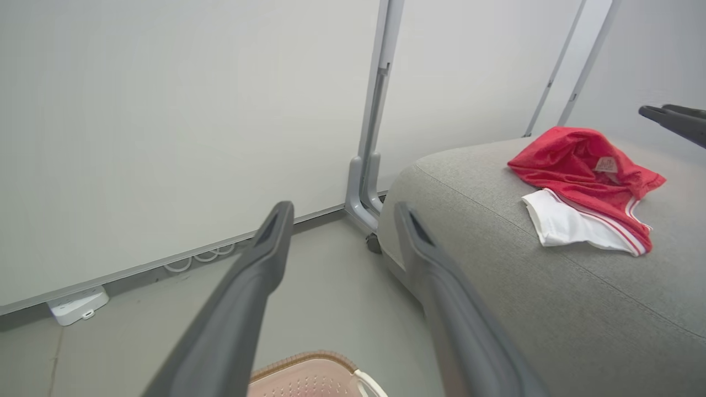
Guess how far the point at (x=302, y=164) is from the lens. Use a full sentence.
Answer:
The point at (x=302, y=164) sits 69.3 cm from the camera.
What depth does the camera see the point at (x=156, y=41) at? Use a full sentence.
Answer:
Measured from the camera, the point at (x=156, y=41) is 41.3 cm away.
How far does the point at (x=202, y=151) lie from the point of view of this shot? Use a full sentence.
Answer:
In this image, the depth of the point at (x=202, y=151) is roughly 53.4 cm.
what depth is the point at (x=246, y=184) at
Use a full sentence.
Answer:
The distance between the lens and the point at (x=246, y=184) is 62.8 cm.
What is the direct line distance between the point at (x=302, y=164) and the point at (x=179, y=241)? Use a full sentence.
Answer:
Measured in 3D, the distance from the point at (x=302, y=164) to the point at (x=179, y=241) is 33.1 cm.
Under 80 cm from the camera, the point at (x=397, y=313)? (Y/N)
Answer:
Y.
